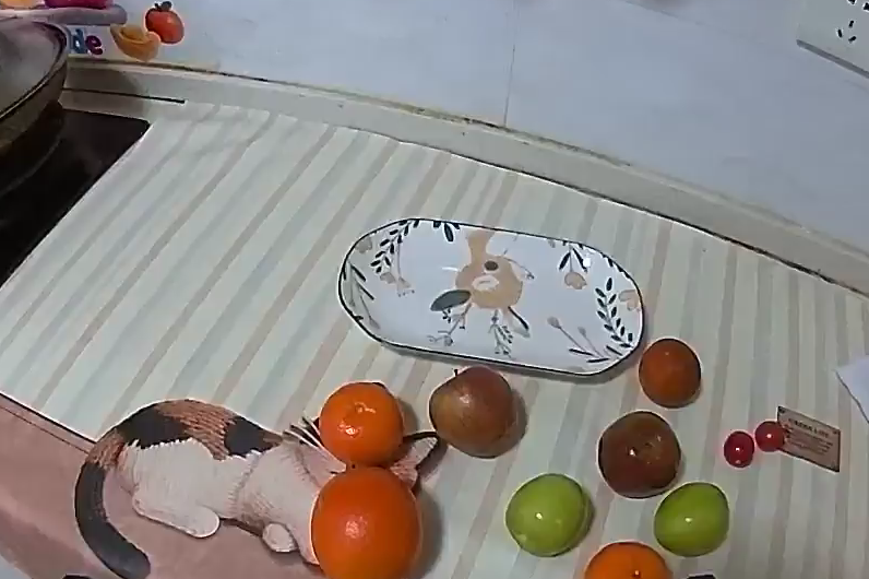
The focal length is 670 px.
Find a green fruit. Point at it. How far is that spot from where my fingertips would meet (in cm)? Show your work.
Where the fingertips would meet: pixel (384, 557), depth ≈ 13.1 cm
Green fruit: pixel (547, 518), depth ≈ 45.0 cm
Forward = object depth - fingertip depth = 45.0 - 13.1 = 31.9 cm
Right of the fingertips ≈ 11.3 cm
Down from the fingertips ≈ 5.9 cm
Total distance = sqrt(forward^2 + right^2 + down^2) = sqrt(31.9^2 + 11.3^2 + 5.9^2) = 34.4 cm
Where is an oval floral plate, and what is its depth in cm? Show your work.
Location: (426, 286)
Opposite edges: (340, 273), (643, 320)
Size in pixels = sqrt((643 - 340)^2 + (320 - 273)^2) = 307 px
True size ≈ 27.9 cm
Distance = focal length * true size / size in pixels = 670 * 27.9 / 307 = 60.9 cm
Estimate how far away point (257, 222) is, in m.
0.676
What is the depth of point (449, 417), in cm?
49.6
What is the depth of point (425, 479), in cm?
51.6
